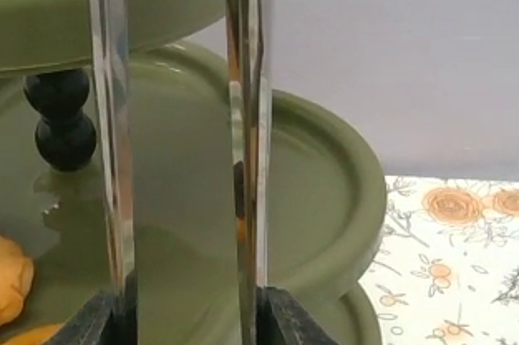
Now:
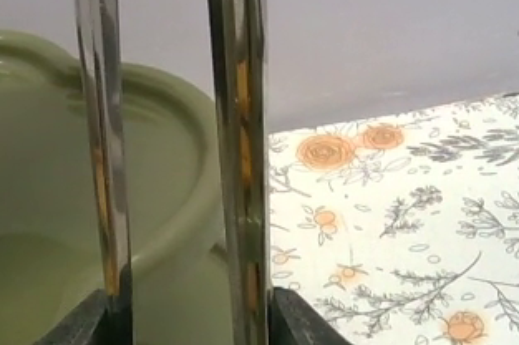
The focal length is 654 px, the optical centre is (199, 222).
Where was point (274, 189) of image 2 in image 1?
[393, 231]
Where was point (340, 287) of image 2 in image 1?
[443, 342]
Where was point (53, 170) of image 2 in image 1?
[210, 181]
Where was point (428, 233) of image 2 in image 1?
out of view
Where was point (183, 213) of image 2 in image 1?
[328, 251]
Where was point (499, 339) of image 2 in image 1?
out of view
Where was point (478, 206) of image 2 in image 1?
out of view
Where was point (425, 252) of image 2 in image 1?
out of view
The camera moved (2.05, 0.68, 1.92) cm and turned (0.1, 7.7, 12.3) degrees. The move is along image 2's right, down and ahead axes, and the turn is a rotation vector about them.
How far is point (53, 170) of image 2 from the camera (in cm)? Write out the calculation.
In image 1: (210, 181)
Lens distortion: small
With the camera's turn undone = (210, 181) rotated by (-0.1, -7.7, -12.3) degrees = (113, 190)
Parallax in x = 113 - 53 = 60 px
Pixels from centre = 113 - 199 = -86 px
Depth = (focal length * move right - pixels from centre * move ahead) / parallax = (654 * 2.05 - (-86) * 1.92) / 60 = (1340.7 - (-165.12)) / 60 = 1505.82 / 60 = 25.1 cm
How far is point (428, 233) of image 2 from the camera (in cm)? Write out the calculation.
In image 1: out of view, so can't triangulate
Estimated depth ≈ 37.5 cm
